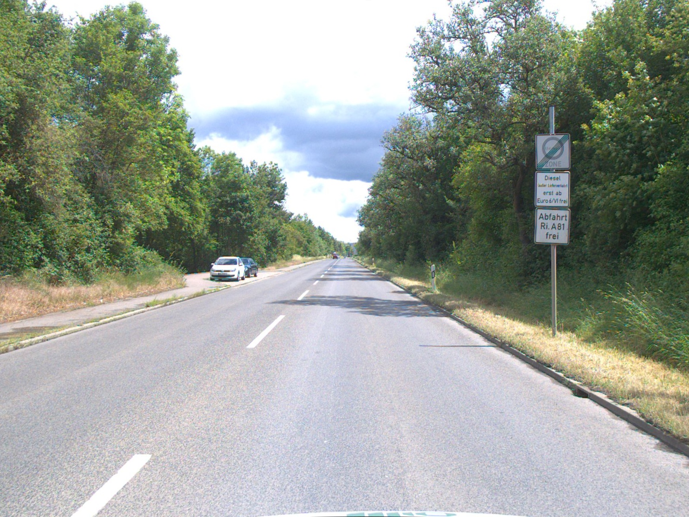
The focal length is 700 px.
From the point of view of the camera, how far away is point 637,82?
15.7 m

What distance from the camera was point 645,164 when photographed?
15040 mm

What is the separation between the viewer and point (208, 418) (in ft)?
21.6

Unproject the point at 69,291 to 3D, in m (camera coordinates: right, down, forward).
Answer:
(-8.44, 0.97, 21.64)

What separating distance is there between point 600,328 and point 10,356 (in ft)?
34.5

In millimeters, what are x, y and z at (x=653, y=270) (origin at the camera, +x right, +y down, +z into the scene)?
(6314, 236, 14005)

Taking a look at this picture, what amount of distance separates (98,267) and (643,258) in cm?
2042

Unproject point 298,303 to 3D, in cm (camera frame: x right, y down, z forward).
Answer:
(-141, 132, 2131)

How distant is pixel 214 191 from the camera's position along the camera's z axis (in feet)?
250

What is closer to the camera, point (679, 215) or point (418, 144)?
point (679, 215)

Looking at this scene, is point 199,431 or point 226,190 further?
point 226,190

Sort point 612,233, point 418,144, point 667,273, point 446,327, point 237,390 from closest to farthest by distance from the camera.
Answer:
point 237,390 < point 667,273 < point 446,327 < point 612,233 < point 418,144

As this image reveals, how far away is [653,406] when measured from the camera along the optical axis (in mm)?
6234

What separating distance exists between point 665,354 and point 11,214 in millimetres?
18672

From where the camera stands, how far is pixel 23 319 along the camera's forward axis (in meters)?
17.7

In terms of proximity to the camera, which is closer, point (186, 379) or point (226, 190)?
point (186, 379)

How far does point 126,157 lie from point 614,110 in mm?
19398

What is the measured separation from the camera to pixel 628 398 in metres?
7.04

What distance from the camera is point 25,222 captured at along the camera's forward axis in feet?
74.0

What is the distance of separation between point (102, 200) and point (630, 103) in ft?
69.7

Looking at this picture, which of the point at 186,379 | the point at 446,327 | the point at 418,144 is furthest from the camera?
the point at 418,144

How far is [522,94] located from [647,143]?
511 centimetres

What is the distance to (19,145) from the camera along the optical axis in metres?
18.9
